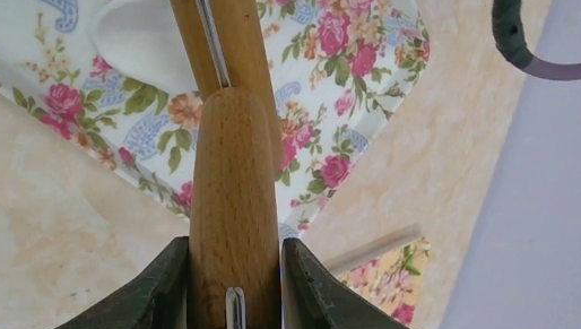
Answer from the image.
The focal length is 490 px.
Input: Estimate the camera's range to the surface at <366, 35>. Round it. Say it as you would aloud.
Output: thirty-five centimetres
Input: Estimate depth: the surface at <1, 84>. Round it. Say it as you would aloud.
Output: twenty centimetres
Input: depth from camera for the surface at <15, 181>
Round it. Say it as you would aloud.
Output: twenty-three centimetres
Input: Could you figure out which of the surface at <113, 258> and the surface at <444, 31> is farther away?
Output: the surface at <444, 31>
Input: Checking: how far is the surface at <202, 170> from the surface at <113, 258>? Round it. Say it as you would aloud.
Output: seventeen centimetres
